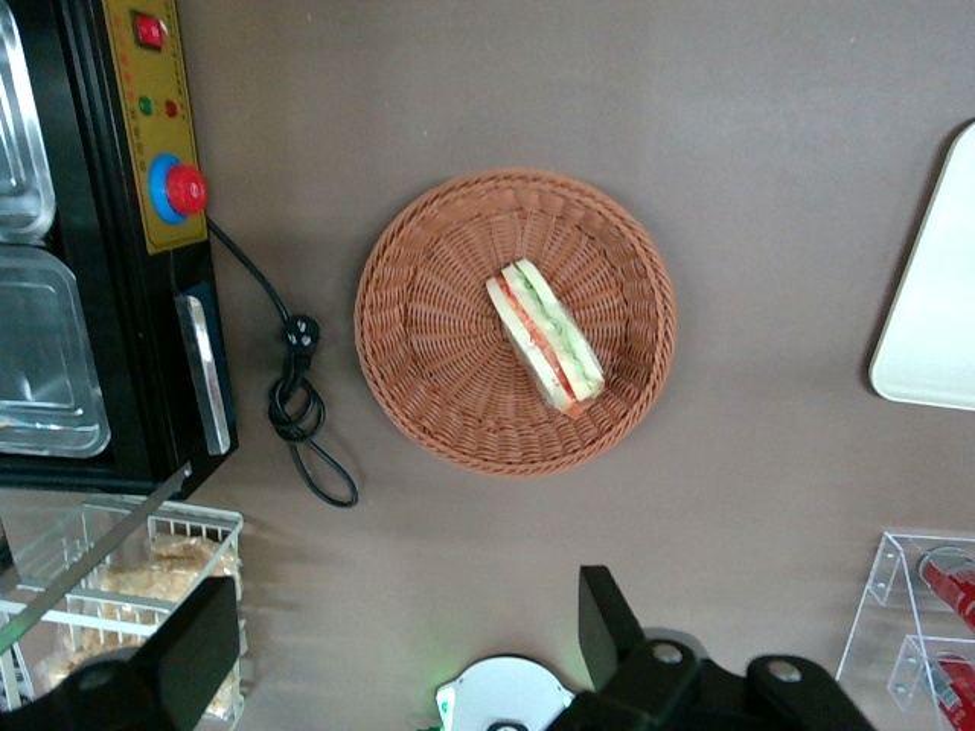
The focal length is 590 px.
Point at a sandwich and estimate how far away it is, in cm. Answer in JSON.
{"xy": [550, 343], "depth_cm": 49.9}
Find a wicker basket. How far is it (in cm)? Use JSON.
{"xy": [445, 373], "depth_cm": 60.7}
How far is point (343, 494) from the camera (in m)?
0.68
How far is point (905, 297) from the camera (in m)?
0.56
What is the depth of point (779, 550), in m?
0.67
